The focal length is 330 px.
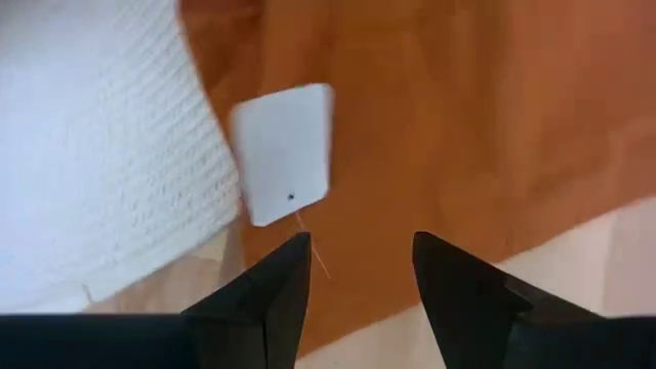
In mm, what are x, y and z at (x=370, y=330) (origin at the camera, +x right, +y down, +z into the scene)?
(18, 64, 146)

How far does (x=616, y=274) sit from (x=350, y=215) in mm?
135

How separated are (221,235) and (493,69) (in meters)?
0.139

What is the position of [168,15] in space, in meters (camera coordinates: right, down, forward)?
(-0.067, -0.070, 0.137)

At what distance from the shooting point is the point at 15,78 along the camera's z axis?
12.8 cm

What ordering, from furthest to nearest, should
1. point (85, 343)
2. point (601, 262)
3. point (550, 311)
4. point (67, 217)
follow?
point (601, 262)
point (67, 217)
point (550, 311)
point (85, 343)

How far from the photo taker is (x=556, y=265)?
0.157m

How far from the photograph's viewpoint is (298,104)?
137 mm

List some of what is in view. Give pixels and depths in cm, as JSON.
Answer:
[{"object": "white tag", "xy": [282, 154], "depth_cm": 13.7}]

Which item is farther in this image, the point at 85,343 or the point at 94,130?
the point at 94,130

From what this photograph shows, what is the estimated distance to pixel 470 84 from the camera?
147mm

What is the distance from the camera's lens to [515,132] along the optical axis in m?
0.150

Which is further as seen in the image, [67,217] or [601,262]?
[601,262]

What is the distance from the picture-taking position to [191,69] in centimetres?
13.7

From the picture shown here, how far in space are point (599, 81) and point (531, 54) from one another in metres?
0.037

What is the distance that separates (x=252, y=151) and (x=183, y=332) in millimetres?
106

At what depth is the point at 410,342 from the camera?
5.82 inches

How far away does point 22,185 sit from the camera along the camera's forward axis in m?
0.129
